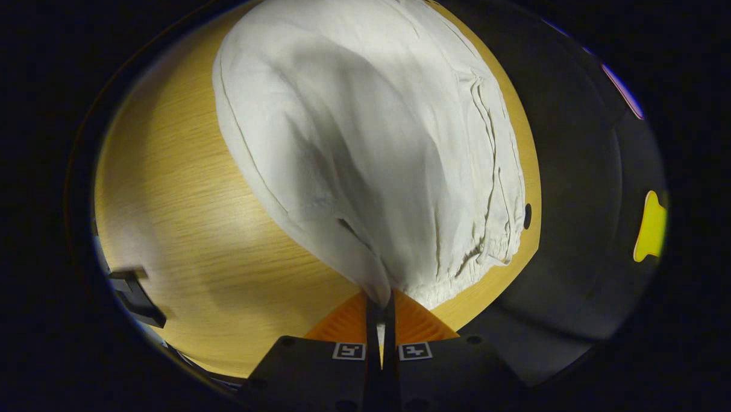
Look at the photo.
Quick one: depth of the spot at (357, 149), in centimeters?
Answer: 11.8 centimeters.
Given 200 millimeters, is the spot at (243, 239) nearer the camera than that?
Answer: Yes.
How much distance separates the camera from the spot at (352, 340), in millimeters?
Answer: 66 millimeters.
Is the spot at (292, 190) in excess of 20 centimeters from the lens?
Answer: No.
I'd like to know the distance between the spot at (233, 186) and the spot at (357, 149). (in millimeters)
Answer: 81 millimeters.
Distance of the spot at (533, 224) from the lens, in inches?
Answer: 12.4 inches.
